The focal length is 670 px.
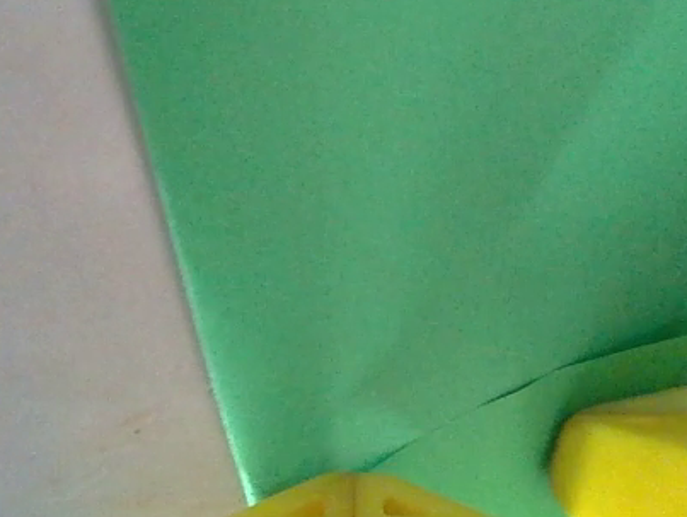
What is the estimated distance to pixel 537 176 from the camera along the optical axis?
10.1cm

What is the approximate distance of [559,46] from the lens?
0.096 m

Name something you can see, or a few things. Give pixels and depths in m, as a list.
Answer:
- paper (428, 142): 0.091 m

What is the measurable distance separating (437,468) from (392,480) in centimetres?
2.3

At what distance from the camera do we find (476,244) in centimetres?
9.9

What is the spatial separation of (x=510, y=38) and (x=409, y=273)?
0.035 metres

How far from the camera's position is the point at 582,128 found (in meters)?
0.103

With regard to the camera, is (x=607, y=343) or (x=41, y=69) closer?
(x=41, y=69)

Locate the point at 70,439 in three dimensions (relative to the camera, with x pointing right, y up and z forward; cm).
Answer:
(-3.3, -2.2, 8.0)

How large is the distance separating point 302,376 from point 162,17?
1.91 inches

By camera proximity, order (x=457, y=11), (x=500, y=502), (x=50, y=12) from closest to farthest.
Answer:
(x=50, y=12) → (x=457, y=11) → (x=500, y=502)

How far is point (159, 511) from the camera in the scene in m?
0.088

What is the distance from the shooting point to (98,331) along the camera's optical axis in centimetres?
7.8

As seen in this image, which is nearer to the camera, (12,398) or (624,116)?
(12,398)

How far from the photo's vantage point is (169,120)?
0.074 m

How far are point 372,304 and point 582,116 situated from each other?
4.4 cm

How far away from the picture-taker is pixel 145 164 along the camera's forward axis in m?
0.075

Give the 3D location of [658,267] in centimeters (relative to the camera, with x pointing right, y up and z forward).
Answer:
(5.7, -0.2, 12.1)
